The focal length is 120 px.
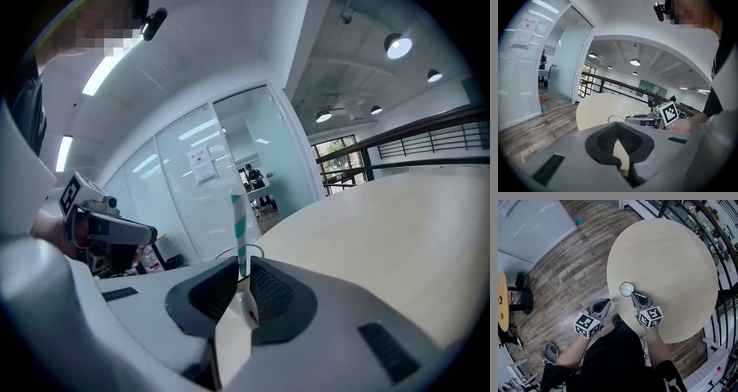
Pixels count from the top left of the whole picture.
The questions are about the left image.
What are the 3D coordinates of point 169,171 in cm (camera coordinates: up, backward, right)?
(42.0, -160.3, -118.7)

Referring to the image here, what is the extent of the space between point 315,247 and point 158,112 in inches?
104.67

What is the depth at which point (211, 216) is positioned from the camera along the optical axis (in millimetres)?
1657

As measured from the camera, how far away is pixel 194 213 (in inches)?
65.73

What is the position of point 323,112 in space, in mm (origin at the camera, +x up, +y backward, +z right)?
(2521, -2521, 2274)

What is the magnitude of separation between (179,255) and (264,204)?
285.1 centimetres

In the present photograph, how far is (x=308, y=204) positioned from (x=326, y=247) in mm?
1567

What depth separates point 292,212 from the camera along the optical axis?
2002 mm

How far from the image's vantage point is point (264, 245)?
0.330 meters

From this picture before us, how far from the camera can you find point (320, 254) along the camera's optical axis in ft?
0.681

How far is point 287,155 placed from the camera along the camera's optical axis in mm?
1603

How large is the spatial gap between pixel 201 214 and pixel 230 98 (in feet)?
5.987

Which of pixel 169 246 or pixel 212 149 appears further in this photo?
pixel 169 246

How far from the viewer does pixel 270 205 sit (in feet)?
12.105

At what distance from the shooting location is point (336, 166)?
212.04 inches

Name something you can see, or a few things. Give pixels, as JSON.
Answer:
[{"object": "straw", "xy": [240, 221]}]

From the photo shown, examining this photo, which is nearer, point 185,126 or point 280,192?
point 185,126

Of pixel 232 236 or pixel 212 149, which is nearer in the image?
pixel 212 149
